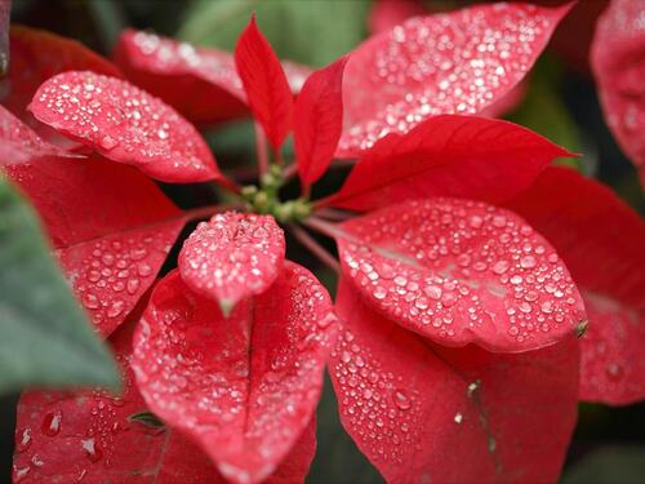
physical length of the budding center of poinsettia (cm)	2.1
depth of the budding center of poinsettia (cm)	37.3
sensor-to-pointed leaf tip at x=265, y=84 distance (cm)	32.8
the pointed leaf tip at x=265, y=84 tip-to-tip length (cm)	3.7
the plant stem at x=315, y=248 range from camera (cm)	36.0
